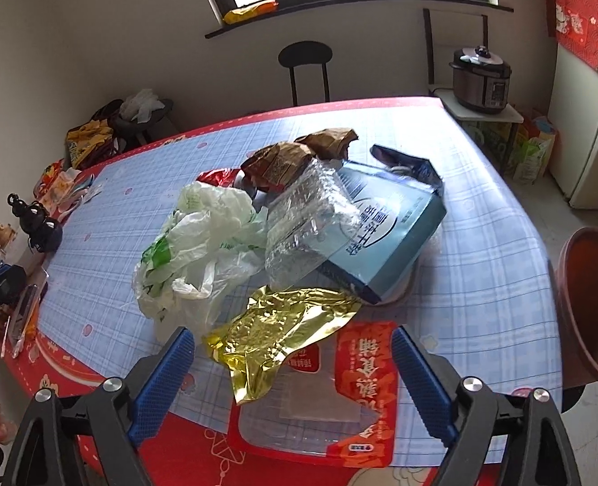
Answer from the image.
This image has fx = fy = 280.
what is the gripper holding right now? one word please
nothing

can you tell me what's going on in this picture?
a two-fingered gripper is over a table with a blue checked cover, facing a pile of packaging that includes plastic bags, gold foil and a blue box.

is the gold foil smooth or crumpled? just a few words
it's crumpled

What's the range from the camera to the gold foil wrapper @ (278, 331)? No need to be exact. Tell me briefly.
The z-distance from the camera to the gold foil wrapper @ (278, 331) is 235 mm.

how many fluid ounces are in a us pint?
there are 16 us fluid ounces in a us pint.

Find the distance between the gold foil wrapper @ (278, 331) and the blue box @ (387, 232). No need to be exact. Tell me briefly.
The straight-line distance between the gold foil wrapper @ (278, 331) and the blue box @ (387, 232) is 133 mm.

